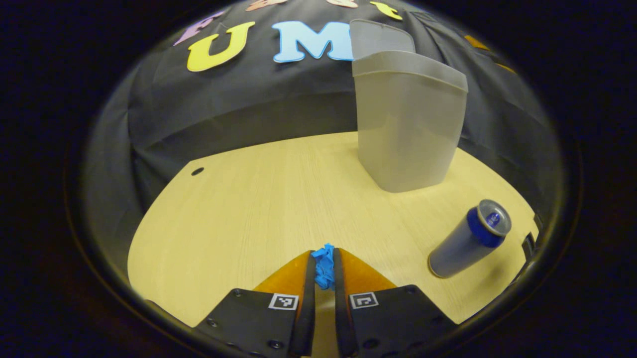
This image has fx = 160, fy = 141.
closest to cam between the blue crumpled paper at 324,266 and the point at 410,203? The blue crumpled paper at 324,266.
